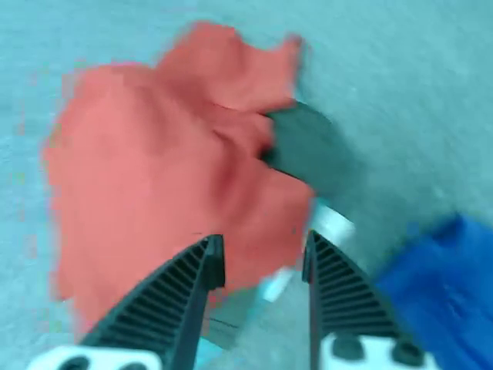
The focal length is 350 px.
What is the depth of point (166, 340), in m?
0.081
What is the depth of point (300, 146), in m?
0.240
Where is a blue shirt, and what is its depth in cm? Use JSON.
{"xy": [439, 285], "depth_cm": 26.0}
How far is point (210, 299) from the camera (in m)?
0.217
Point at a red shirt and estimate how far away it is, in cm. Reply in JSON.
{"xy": [154, 169], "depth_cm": 18.5}
